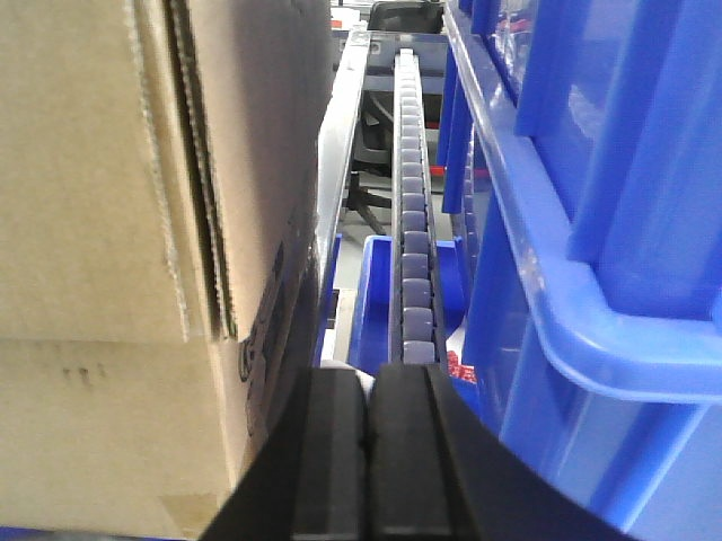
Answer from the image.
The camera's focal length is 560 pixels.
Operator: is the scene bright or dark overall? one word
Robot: bright
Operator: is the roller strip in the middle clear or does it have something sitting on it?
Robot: clear, nothing on it
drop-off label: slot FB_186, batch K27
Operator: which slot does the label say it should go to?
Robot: It should go to slot FB_186.
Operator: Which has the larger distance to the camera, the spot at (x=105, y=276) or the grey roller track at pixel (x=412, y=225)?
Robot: the grey roller track at pixel (x=412, y=225)
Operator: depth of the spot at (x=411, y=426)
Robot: 8.9cm
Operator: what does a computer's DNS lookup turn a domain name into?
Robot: an IP address
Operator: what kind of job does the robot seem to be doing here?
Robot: handling boxes and bins on a rack
